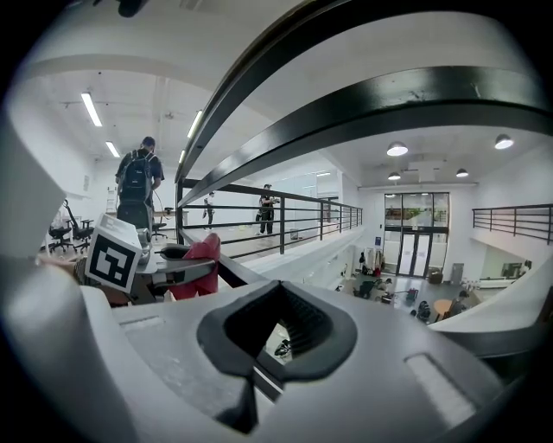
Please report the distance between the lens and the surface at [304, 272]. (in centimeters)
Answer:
Close to 180.1cm.
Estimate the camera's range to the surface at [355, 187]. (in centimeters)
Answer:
It's about 554.3cm away.
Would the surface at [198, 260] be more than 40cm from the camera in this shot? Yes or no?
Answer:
No.
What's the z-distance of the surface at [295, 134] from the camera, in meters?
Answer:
That's 0.123m.
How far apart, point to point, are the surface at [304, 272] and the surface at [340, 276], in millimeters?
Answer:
The distance is about 2782mm.
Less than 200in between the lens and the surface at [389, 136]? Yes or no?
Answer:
Yes.
